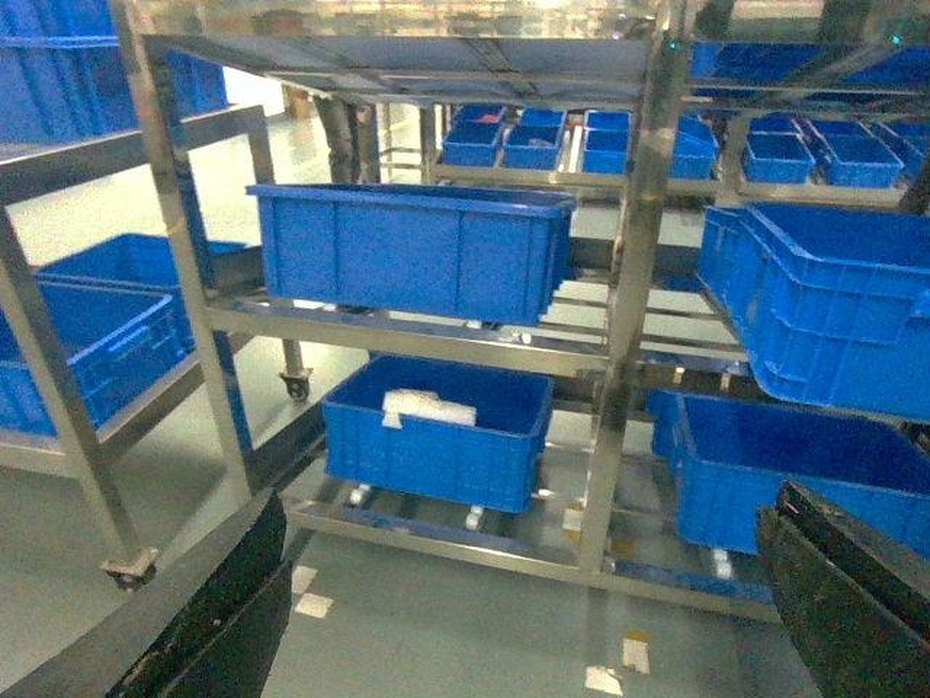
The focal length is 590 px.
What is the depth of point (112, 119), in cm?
110.0
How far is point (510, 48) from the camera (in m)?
0.736
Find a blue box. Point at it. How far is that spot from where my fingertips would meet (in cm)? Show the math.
Where the fingertips would meet: at (528, 496), depth ~ 10.0 cm
Blue box: at (483, 464), depth ~ 109.3 cm
Forward = object depth - fingertip depth = 109.3 - 10.0 = 99.3 cm
Right of the fingertips ~ 0.1 cm
Down from the fingertips ~ 16.5 cm
Distance = sqrt(forward**2 + right**2 + down**2) = sqrt(99.3**2 + 0.1**2 + 16.5**2) = 100.7 cm
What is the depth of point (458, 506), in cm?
129.2
